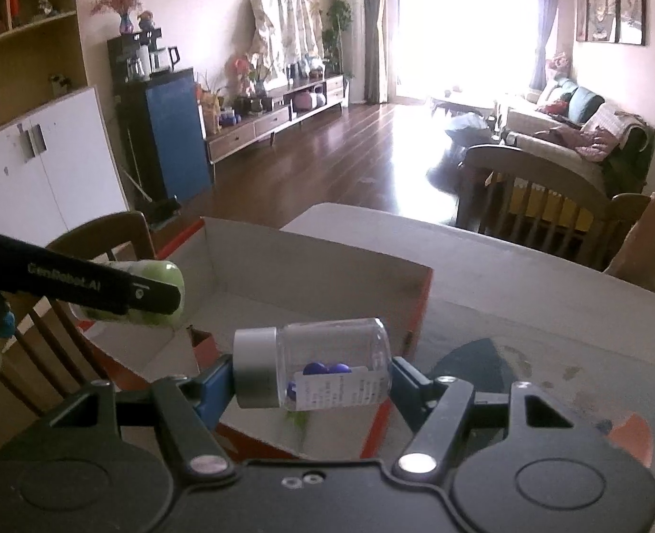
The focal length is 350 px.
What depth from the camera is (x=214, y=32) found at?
2.412 metres

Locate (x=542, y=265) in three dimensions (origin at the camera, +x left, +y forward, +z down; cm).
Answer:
(-35.2, 50.4, -0.5)

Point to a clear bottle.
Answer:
(317,369)

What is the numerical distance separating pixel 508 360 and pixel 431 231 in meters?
0.274

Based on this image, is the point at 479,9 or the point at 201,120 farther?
the point at 479,9

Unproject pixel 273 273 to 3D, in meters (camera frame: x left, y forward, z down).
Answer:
(0.066, 0.426, 0.009)

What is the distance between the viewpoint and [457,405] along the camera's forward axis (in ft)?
0.260

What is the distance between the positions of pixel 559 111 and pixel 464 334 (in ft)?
10.500

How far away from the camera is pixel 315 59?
3.627m

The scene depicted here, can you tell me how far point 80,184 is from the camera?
1514 mm

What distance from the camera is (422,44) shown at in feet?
12.938

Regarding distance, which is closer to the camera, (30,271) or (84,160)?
(30,271)

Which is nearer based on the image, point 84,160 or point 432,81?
point 84,160

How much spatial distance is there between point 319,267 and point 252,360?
0.274 m

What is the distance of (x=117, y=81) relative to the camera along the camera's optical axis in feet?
5.875

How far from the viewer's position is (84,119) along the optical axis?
141.6cm

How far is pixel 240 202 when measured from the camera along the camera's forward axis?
7.656 ft

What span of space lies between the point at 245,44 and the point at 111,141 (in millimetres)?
1650
